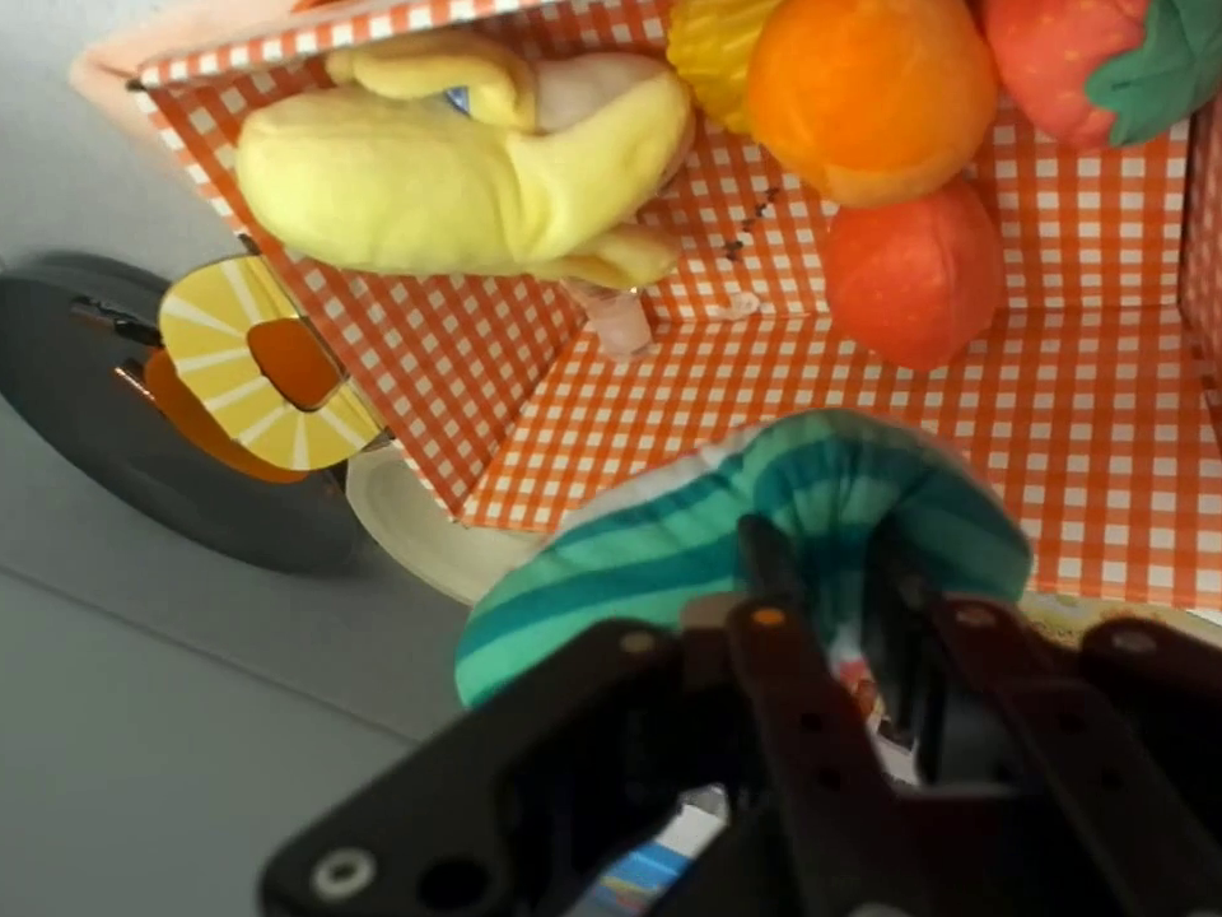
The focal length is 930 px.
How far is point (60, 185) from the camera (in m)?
0.45
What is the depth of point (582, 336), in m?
0.37
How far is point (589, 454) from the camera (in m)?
0.34
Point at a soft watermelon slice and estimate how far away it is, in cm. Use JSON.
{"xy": [611, 573], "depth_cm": 17.1}
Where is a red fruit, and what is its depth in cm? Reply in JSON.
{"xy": [914, 275], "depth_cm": 25.5}
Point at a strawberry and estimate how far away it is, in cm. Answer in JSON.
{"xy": [1077, 56], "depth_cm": 19.1}
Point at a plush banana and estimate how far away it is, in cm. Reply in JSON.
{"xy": [420, 185], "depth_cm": 23.4}
